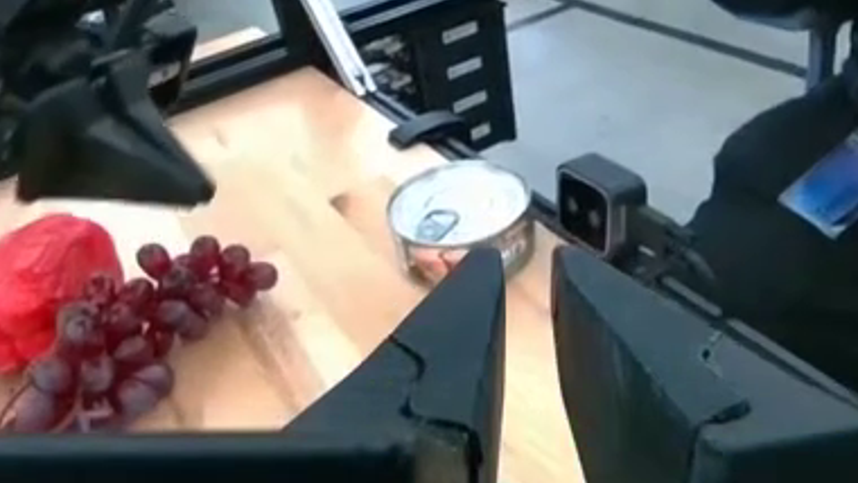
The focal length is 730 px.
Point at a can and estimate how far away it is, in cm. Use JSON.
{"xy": [459, 211], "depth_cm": 42.6}
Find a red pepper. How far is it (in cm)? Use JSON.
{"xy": [28, 274], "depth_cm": 38.3}
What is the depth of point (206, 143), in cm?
62.7
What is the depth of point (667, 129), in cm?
217.6
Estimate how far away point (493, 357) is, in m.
0.075
